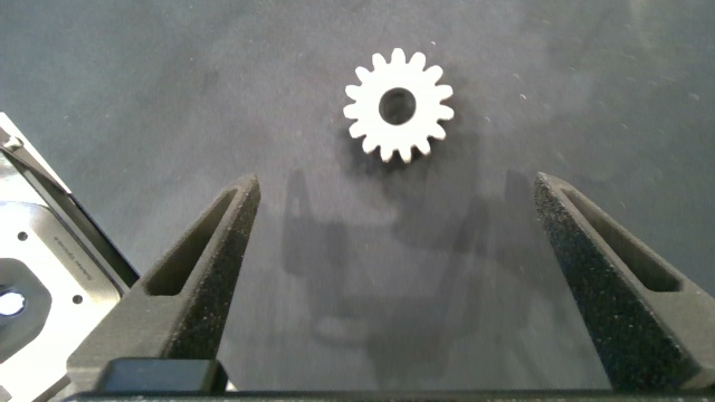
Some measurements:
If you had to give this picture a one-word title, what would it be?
Gear
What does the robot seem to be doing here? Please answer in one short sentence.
It seems to be reaching with its open gripper to pick up a small white gear.
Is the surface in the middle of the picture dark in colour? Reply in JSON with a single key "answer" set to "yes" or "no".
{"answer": "yes"}
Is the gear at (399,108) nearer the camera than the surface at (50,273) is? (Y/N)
Y
